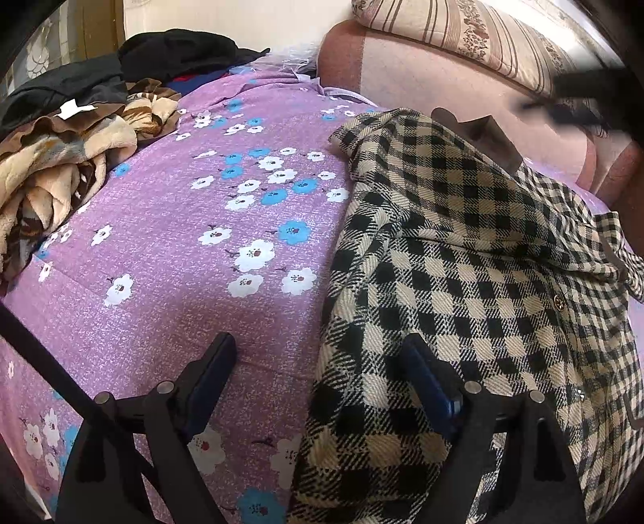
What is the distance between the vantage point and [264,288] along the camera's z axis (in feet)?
0.468

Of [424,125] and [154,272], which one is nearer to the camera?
[154,272]

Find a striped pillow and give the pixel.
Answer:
(475, 36)

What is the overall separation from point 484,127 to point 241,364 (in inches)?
17.24

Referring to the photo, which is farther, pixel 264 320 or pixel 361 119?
pixel 361 119

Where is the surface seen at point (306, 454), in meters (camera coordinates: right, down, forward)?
(-0.005, 0.069, 0.072)

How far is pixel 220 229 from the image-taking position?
0.169 meters

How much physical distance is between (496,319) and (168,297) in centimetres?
21.0

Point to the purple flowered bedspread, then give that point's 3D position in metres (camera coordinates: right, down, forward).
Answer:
(181, 250), at (-0.097, -0.012, 0.154)

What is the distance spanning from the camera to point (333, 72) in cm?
41.0

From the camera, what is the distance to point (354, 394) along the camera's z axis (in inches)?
3.75

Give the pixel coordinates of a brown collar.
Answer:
[478, 136]

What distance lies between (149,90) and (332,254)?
0.509 m

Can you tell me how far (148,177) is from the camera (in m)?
0.209

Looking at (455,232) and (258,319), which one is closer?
(258,319)

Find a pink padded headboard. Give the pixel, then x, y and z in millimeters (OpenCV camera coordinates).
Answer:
[435,72], at (235, -399, 344)

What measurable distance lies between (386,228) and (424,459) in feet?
0.448

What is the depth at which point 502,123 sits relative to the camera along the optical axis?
1.181 feet

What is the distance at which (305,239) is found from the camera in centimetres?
16.8

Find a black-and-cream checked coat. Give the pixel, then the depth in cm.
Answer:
(462,282), 14.7 cm

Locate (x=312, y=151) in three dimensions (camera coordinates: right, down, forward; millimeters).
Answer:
(-9, -127, 247)

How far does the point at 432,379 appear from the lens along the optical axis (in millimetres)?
78
